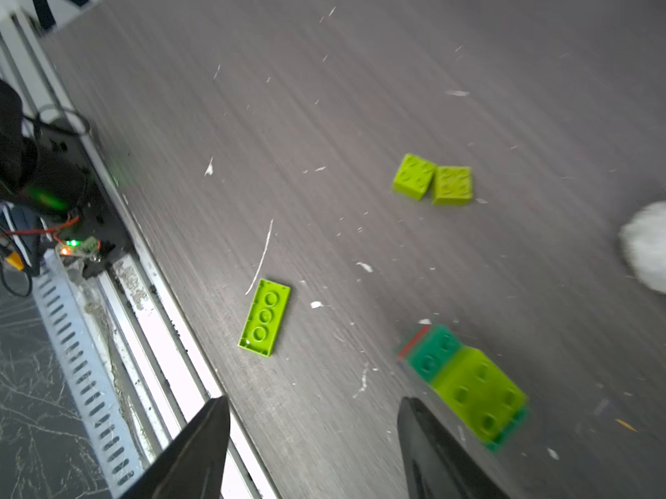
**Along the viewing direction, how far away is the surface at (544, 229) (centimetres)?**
28.3

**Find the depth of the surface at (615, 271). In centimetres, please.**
27.0

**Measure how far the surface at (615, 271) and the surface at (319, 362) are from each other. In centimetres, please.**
28.5

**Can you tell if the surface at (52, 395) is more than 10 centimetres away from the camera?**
Yes.

